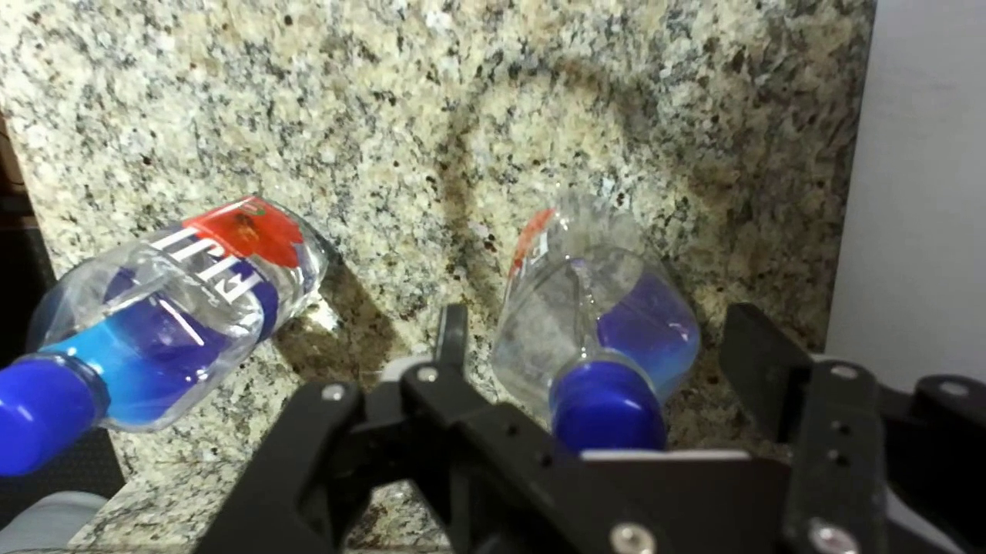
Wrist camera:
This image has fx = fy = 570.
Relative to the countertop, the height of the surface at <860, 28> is 0.0 cm.
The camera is 30.6 cm above the countertop.
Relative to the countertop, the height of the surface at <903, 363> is 7.2 cm.
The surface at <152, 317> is 13.0 cm above the countertop.
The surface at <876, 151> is 2.1 cm above the countertop.
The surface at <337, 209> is 0.0 cm above the countertop.
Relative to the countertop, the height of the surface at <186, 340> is 12.6 cm.
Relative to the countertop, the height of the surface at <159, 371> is 13.7 cm.
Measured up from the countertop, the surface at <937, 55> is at 5.4 cm.
